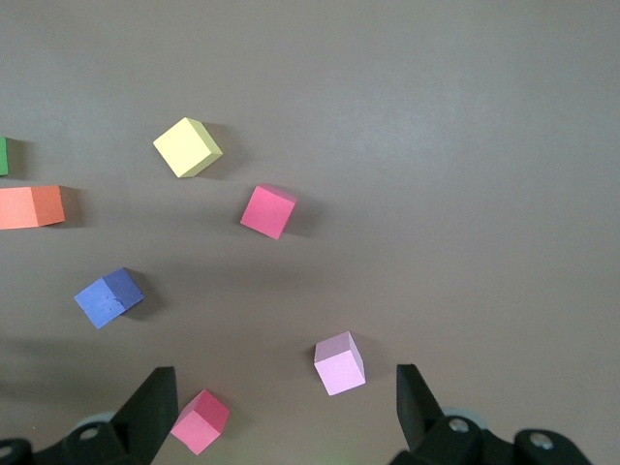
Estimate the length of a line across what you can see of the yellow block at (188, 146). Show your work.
True size ≈ 7.1 cm
Endpoints: (168, 162), (207, 133)
Size in pixels = √((207 - 168)² + (162 - 133)²) = 49 px
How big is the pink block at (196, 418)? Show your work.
True size ≈ 7.4 cm
Endpoints: (184, 407), (217, 437)
Size in pixels = √((217 - 184)² + (437 - 407)²) = 45 px
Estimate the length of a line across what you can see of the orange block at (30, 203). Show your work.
True size ≈ 5.8 cm
Endpoints: (30, 187), (32, 227)
Size in pixels = √((32 - 30)² + (227 - 187)²) = 40 px
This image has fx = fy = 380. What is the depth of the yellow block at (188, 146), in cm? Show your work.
Depth = focal length × true size / size in pixels = 380 × 7.1 / 49 = 55.1 cm
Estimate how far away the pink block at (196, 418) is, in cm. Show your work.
Depth = focal length × true size / size in pixels = 380 × 7.4 / 45 = 62.5 cm
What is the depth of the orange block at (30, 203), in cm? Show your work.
Depth = focal length × true size / size in pixels = 380 × 5.8 / 40 = 55.1 cm
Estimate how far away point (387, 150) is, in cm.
55.7
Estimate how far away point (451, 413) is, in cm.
62.7
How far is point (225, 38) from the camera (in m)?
0.541
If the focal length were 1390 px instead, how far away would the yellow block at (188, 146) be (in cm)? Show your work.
Depth = focal length × true size / size in pixels = 1390 × 7.1 / 49 = 201.4 cm
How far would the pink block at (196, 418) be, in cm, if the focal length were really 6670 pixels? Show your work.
Depth = focal length × true size / size in pixels = 6670 × 7.4 / 45 = 1096.8 cm
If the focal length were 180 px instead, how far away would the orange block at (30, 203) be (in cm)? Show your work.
Depth = focal length × true size / size in pixels = 180 × 5.8 / 40 = 26.1 cm
